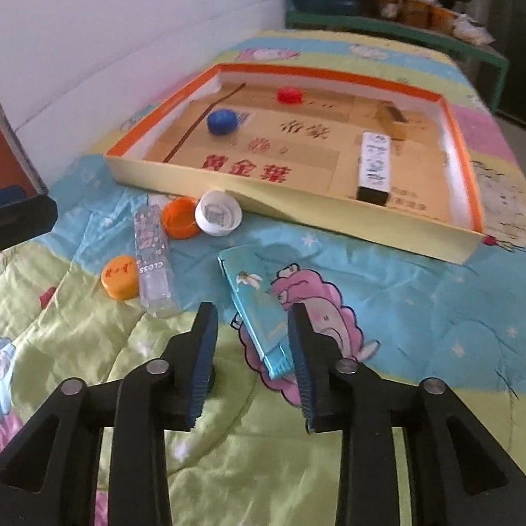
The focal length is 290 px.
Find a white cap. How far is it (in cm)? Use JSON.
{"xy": [219, 212], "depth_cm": 19.4}
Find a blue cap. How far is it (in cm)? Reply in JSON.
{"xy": [223, 120], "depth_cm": 26.8}
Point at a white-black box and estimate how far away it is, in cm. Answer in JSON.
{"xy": [375, 167], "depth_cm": 21.3}
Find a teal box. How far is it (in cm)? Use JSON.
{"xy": [260, 306], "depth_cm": 15.5}
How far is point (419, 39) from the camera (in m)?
0.694
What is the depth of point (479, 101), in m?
0.341
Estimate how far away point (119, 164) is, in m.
0.225
